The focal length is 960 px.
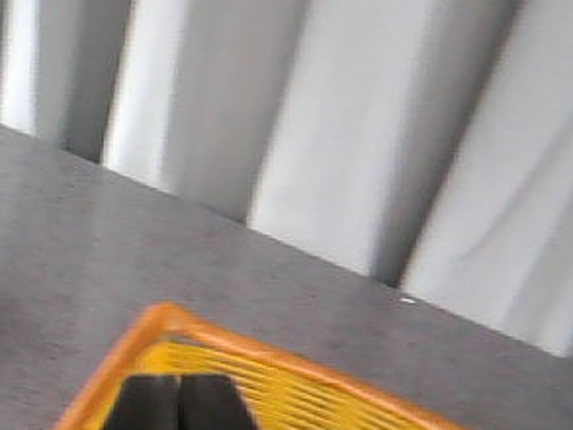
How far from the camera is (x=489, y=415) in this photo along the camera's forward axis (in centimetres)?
69.4

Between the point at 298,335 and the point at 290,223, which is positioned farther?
the point at 290,223

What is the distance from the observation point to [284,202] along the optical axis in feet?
2.589

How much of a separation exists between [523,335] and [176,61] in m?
0.343

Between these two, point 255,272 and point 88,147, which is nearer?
point 255,272

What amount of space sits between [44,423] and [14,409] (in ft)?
0.065

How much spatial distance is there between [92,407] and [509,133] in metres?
0.364

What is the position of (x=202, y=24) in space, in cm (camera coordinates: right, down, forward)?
(-6.4, -14.6, 73.2)

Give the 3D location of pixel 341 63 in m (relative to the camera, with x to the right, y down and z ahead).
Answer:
(0.039, -0.111, 0.711)

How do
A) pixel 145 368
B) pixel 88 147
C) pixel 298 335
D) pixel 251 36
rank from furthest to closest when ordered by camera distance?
pixel 88 147 → pixel 251 36 → pixel 298 335 → pixel 145 368

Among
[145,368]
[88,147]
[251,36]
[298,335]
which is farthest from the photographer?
[88,147]

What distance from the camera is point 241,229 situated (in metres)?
0.790

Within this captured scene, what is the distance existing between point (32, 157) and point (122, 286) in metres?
0.167

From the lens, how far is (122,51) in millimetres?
785

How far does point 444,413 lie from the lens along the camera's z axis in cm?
68.1

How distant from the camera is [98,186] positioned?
0.778m

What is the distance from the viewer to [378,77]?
2.301 feet

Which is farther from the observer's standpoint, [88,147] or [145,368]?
[88,147]

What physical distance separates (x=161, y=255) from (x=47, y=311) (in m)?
0.116

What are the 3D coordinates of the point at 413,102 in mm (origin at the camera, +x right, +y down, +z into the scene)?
(89, -80, 699)

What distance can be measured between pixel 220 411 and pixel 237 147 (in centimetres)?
70.4

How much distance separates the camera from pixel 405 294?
2.573 feet

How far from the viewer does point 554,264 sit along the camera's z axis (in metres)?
0.740
